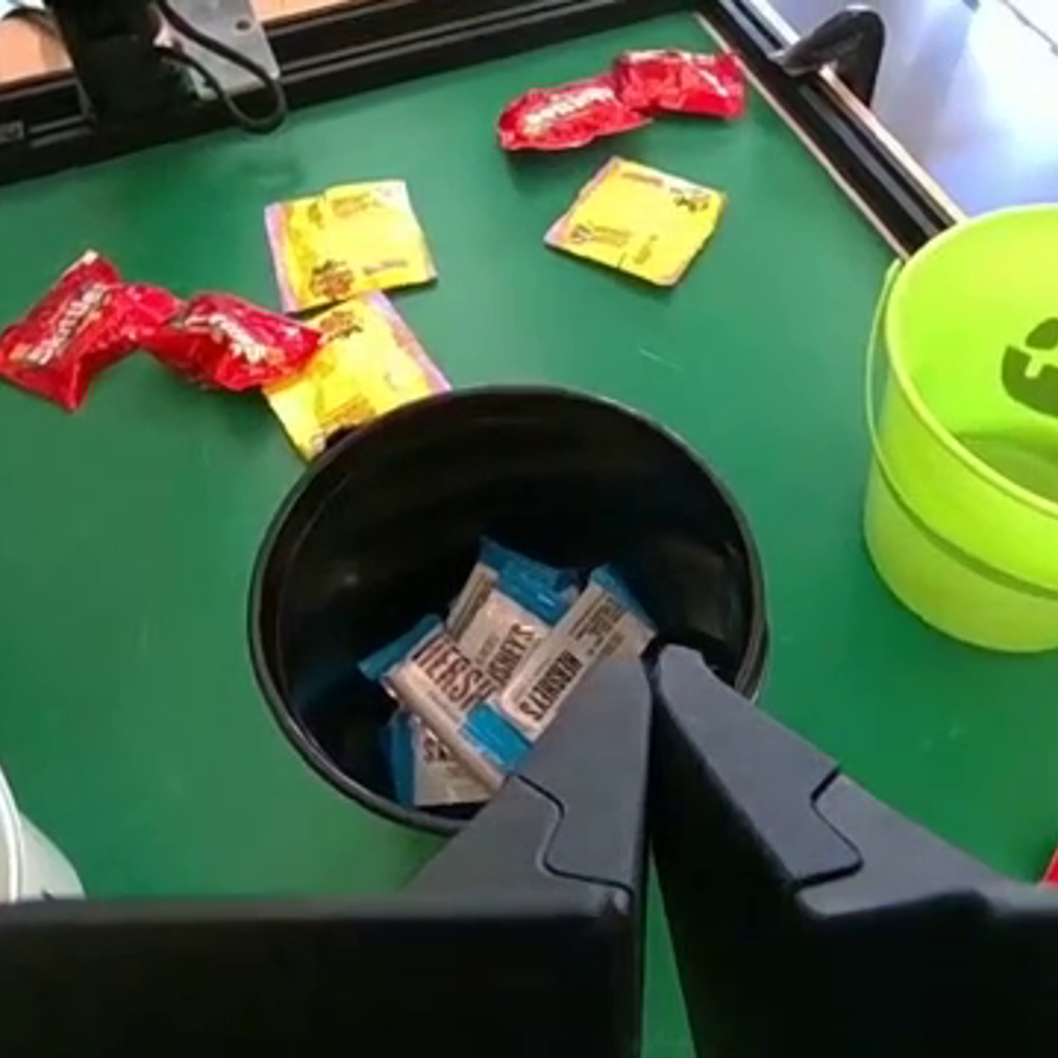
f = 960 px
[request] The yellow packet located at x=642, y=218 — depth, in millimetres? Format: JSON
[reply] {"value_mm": 515}
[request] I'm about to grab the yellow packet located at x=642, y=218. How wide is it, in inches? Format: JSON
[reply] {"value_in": 2.9}
